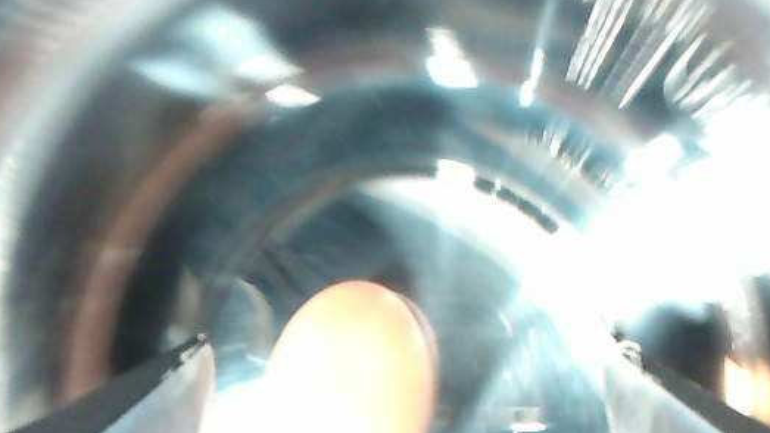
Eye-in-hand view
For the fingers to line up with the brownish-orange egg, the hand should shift 2.1 centimeters to the left.
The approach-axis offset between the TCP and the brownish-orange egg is 7.4 centimeters.
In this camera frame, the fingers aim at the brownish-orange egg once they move down.
